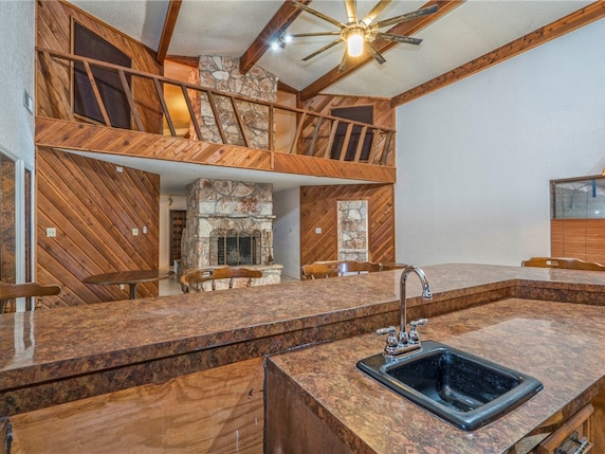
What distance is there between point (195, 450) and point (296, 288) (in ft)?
2.54

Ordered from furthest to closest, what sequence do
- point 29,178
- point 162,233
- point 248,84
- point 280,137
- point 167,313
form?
point 162,233
point 280,137
point 248,84
point 29,178
point 167,313

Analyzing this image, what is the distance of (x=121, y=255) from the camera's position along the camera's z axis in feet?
14.0

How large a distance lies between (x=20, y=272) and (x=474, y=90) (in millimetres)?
6360

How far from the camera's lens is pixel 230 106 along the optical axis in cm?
559

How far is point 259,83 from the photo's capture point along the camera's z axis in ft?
19.6

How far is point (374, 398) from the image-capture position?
78 cm

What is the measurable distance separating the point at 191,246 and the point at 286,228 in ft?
8.22

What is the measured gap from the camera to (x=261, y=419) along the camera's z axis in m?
1.06

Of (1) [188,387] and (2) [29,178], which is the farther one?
(2) [29,178]

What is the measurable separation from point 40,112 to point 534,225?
20.7ft

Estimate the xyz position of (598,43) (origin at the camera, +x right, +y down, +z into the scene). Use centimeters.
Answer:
(356, -220, 358)

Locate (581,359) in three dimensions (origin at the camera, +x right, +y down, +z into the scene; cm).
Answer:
(93, 44, 100)

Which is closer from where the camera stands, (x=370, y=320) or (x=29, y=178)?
(x=370, y=320)

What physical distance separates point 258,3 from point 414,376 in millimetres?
4765

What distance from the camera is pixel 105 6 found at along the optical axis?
13.3 ft

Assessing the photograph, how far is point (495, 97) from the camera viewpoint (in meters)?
4.58

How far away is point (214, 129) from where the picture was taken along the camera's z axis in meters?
5.31

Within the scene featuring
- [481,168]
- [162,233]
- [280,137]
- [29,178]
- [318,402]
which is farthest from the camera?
[162,233]

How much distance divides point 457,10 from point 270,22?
260 centimetres

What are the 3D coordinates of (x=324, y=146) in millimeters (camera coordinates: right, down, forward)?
(482, -1780, 6663)

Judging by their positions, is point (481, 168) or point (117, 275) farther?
point (481, 168)

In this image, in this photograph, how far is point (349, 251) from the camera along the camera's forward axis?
6372mm
